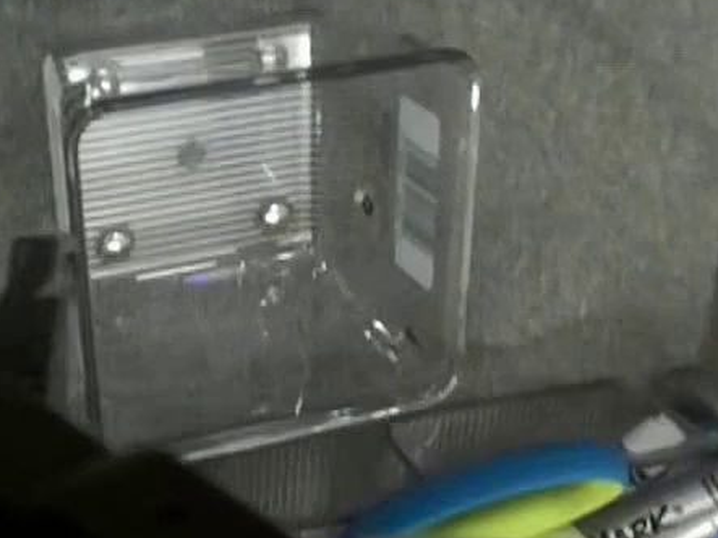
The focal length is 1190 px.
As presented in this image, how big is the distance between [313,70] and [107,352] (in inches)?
4.37

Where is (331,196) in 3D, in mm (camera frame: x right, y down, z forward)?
(-9, -23, 382)

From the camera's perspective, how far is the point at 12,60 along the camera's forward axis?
31.9 centimetres

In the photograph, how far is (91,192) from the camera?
34.8cm

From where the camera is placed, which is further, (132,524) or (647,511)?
(647,511)

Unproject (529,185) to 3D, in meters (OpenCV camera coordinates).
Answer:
(0.056, -0.029, 0.412)

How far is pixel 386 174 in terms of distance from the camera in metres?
0.387

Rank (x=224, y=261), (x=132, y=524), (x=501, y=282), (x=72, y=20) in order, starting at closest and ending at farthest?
(x=132, y=524) < (x=72, y=20) < (x=224, y=261) < (x=501, y=282)

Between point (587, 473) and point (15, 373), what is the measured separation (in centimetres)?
25.2

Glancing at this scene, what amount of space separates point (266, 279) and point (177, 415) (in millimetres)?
56

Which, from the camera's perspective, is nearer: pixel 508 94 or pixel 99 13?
pixel 99 13

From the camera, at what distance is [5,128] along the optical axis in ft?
1.074

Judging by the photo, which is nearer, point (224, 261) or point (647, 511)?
point (224, 261)

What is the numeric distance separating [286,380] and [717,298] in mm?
250

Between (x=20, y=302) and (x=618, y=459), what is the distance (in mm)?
247

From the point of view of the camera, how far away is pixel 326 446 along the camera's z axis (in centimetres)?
42.9

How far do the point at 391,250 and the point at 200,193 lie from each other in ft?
0.237

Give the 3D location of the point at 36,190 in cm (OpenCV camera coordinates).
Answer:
(-9.5, -2.3, 34.1)

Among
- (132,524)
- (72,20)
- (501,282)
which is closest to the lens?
(132,524)

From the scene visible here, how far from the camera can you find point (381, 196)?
0.390 m

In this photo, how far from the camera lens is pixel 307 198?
1.242 ft

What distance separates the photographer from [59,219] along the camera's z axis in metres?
0.348

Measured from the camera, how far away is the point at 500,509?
35.3 centimetres
